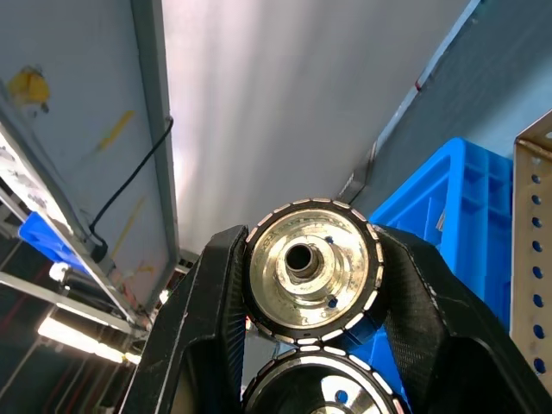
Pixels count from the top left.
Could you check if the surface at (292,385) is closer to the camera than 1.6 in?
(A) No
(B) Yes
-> (A)
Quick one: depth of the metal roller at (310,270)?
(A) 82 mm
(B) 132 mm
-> (A)
